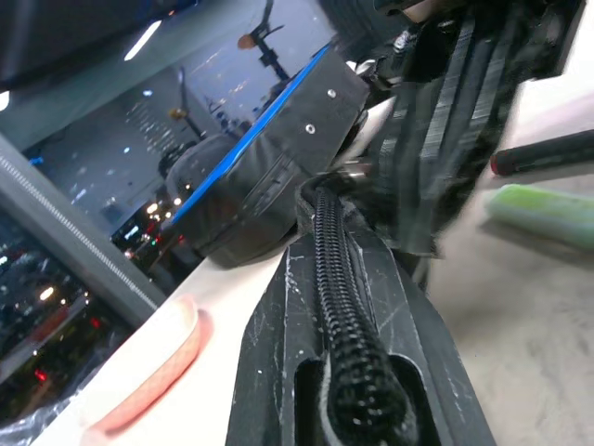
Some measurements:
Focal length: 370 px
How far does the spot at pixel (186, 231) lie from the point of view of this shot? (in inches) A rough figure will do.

Around 19 in

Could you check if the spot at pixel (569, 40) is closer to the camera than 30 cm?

Yes

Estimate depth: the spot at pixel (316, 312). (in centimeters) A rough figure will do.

Around 6 cm

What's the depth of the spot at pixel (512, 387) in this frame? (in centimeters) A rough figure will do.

Around 15 cm

